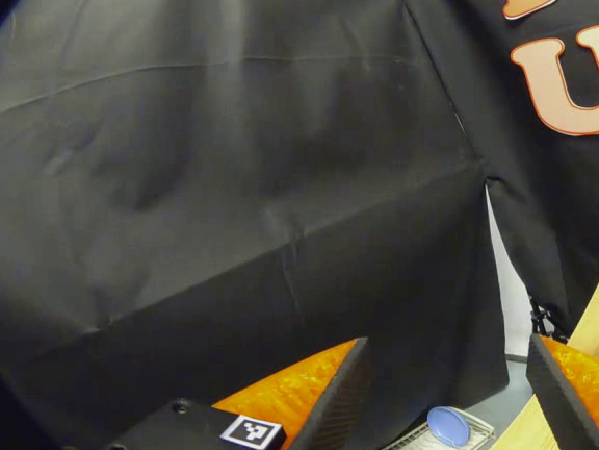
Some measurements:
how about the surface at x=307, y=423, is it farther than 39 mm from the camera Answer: Yes
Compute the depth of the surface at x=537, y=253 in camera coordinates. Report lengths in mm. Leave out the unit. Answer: 886
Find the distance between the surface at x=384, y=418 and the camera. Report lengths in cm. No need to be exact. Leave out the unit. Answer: 78
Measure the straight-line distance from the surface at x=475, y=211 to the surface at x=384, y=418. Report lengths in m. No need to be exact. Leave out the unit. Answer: 0.76
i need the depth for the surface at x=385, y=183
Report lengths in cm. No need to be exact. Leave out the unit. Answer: 72
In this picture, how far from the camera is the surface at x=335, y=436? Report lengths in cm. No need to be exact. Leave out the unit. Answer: 10
